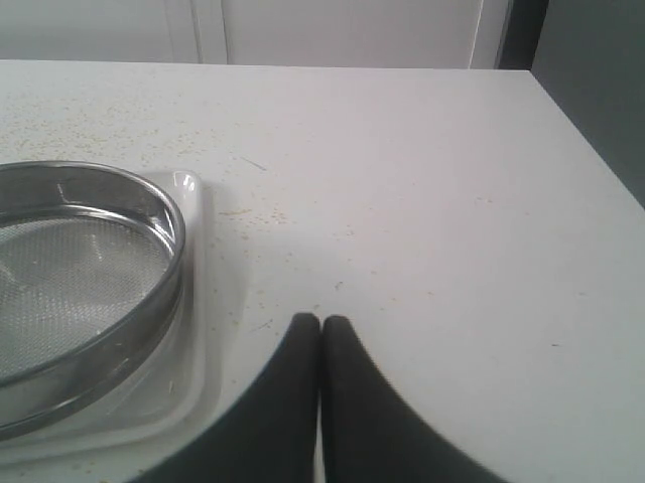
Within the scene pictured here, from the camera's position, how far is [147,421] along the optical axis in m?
0.277

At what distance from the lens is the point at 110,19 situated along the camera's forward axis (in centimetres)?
99.9

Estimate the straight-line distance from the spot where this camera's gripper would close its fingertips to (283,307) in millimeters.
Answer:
228

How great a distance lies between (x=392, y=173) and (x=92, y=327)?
0.294 m

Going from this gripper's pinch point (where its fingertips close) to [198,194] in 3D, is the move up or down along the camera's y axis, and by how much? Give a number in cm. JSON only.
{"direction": "up", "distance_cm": 5.4}

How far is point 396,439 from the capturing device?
0.069 meters

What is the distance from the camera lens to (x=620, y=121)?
569 mm

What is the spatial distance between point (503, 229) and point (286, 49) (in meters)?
0.713

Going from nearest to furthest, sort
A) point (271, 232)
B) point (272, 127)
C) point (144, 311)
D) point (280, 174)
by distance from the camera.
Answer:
1. point (144, 311)
2. point (271, 232)
3. point (280, 174)
4. point (272, 127)

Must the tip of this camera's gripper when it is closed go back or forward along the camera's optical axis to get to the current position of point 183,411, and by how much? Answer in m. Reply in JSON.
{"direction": "forward", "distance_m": 0.159}

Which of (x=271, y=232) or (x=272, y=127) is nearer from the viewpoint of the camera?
(x=271, y=232)

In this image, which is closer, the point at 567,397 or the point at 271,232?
the point at 567,397

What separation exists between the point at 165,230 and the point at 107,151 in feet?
0.639

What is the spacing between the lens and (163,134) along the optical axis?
21.51 inches

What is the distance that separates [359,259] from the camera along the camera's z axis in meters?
0.384

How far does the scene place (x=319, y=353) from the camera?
0.315 ft

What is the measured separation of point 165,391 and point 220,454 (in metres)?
0.253

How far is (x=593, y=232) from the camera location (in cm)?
41.2

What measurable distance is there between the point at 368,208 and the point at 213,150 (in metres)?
0.185

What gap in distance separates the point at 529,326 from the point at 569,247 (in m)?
0.101

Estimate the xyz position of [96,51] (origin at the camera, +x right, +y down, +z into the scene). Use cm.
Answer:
(-46.7, -35.0, 104.2)

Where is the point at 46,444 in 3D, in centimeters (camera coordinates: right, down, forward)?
(-14.4, 11.8, 26.3)

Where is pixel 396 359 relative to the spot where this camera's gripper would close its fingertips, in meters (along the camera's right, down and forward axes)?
(0.048, 0.055, 0.190)

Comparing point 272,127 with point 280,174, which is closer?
point 280,174

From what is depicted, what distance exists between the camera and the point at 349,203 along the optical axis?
44.4 cm

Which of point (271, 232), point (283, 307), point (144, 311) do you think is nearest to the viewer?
point (144, 311)

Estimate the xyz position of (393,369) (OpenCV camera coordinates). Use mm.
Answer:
(44, 92, 305)
